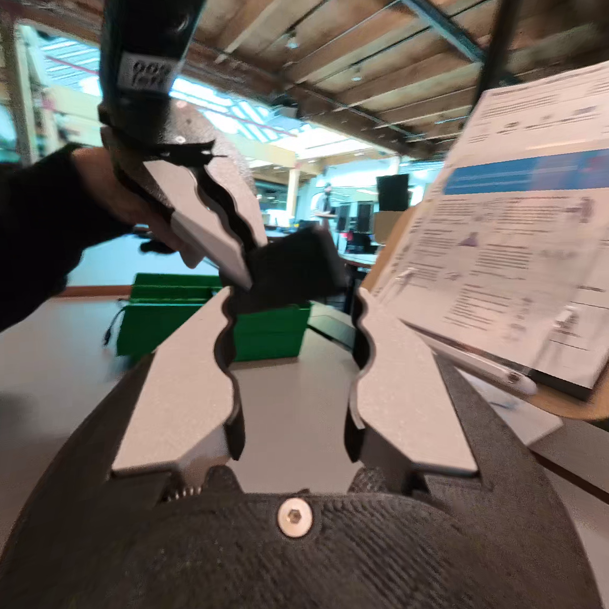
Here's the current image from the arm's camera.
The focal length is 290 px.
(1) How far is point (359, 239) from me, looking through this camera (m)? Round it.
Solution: 4.47
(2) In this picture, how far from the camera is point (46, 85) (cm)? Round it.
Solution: 435
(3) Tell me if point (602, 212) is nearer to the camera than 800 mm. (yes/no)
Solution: yes
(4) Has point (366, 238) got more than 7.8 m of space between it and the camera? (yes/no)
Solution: no
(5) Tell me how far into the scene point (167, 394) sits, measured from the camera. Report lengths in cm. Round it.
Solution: 7
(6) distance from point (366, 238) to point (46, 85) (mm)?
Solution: 5323
